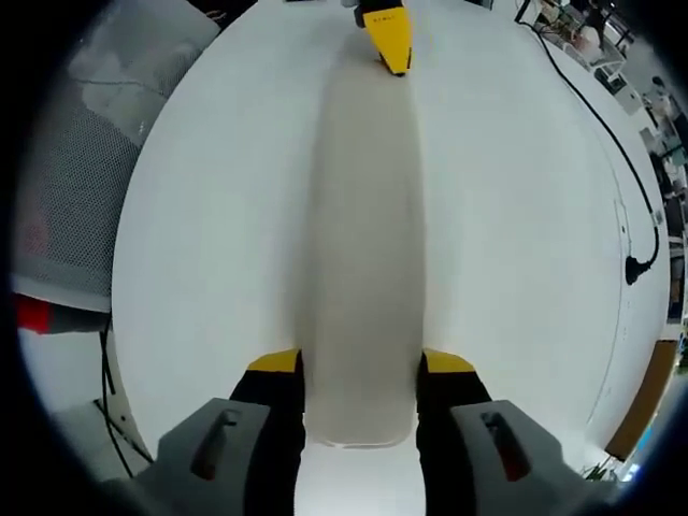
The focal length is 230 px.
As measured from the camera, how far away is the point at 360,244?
0.340 feet

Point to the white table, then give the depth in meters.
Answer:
(203, 215), 0.135 meters

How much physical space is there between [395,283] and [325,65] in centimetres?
19.6

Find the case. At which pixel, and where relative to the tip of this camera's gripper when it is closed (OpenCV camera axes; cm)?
(366, 247), offset (-0.7, -5.7, -2.5)

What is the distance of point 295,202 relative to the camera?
0.134 meters

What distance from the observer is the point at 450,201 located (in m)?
0.134

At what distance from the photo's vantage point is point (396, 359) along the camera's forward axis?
3.70 inches

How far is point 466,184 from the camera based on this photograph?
0.444 ft

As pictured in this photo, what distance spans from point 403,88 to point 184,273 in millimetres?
219

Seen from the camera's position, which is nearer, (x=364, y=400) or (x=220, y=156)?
(x=364, y=400)

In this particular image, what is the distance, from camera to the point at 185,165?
0.466 ft

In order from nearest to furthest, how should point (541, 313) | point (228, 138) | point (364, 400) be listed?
point (364, 400) → point (541, 313) → point (228, 138)

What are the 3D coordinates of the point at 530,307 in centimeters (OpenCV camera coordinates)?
(12.5, 4.1, 12.3)

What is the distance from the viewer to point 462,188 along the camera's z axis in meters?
0.135

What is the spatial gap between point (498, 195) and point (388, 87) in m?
0.115

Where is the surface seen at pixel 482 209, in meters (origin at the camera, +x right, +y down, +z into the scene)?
(0.084, -0.028, 0.133)

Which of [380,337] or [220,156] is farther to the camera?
[220,156]

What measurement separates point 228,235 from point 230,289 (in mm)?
35

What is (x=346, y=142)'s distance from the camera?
0.387ft
